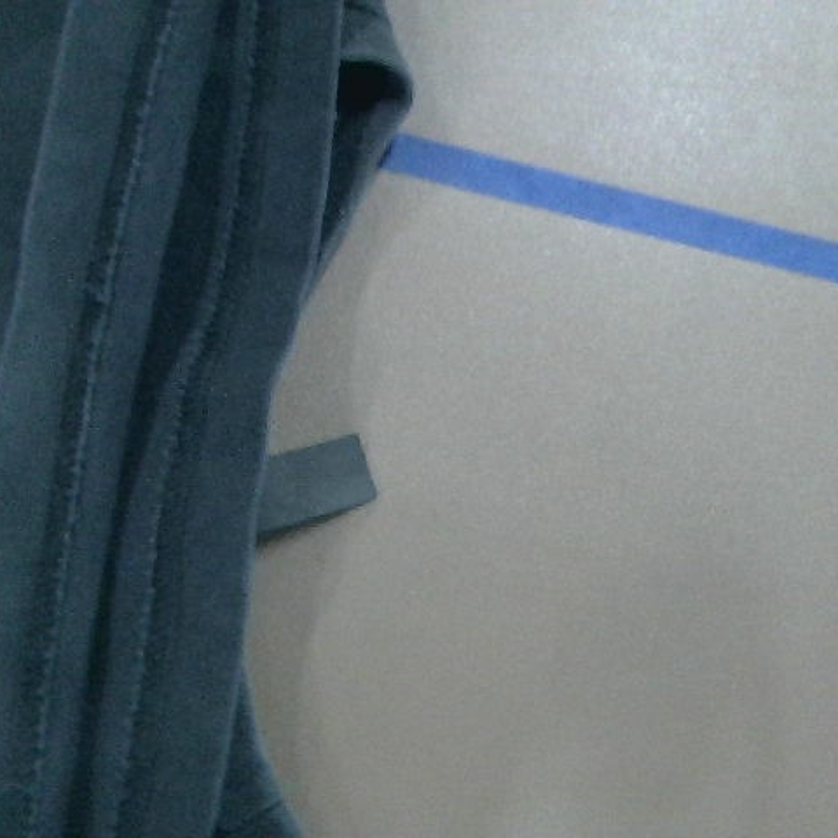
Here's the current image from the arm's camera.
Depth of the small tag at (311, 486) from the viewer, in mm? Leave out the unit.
183
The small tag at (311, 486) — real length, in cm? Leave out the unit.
2.6
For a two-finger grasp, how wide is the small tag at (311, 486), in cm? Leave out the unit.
1.7
